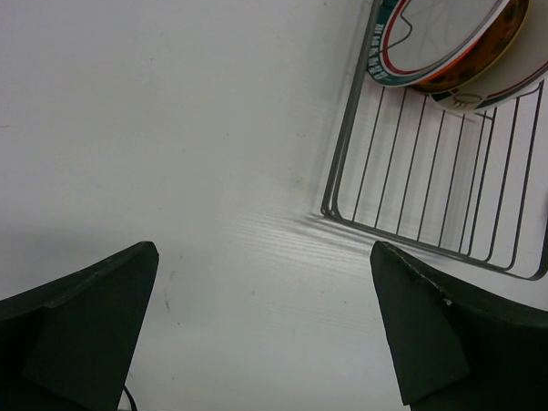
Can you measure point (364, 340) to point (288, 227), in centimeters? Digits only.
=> 17
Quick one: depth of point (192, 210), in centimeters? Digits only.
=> 40
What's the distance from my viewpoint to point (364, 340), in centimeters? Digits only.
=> 43
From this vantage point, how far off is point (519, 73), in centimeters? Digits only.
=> 36
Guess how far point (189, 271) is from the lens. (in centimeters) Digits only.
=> 40
